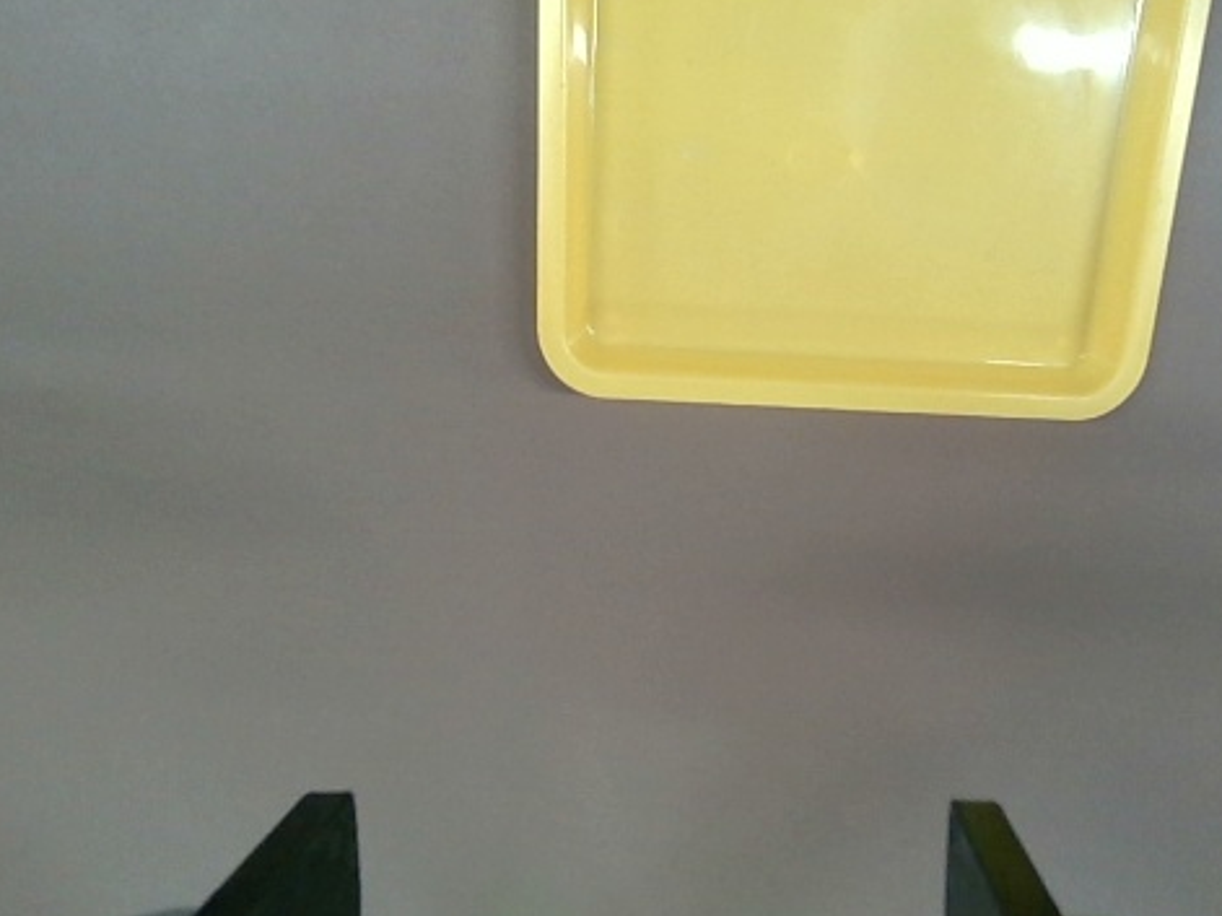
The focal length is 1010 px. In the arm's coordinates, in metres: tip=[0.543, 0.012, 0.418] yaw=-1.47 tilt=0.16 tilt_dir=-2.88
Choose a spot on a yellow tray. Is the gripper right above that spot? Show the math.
Yellow tray: pixel (875, 136)
Spot straight below the gripper: (680, 364)
Gap right in the picture: about 0.107 m
Gap up in the picture: about 0.120 m
Picture right, in the arm's axes = (cos(yaw), sin(yaw)) = (cos(-1.47), sin(-1.47)) = (0.101, -0.995)
Picture up, in the arm's axes = (-sin(yaw), cos(yaw)) = (0.995, 0.101)
Move = gap right * picture right + gap up * picture up = 0.107 * (0.101, -0.995) + 0.120 * (0.995, 0.101) = (0.130, -0.094) m
New position = tip + move = (0.543, 0.012) + (0.130, -0.094) = (0.673, -0.082) m
Length of the move = sqrt(0.130^2 + (-0.094)^2) = 0.160 m
Lined up (within 0.02 m)? 0.160 >= 0.02, so no
